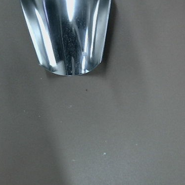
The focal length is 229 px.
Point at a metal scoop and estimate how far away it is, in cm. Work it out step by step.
Position in the image: (66, 26)
Edges: (27, 28), (107, 28)
Size in the image = 107 - 27 = 80 px
Physical size ≈ 8.4 cm
Depth = focal length × physical size / size in the image = 229 × 8.4 / 80 = 24.0 cm
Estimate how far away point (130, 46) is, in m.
0.269
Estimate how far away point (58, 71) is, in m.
0.262
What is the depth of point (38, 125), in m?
0.276
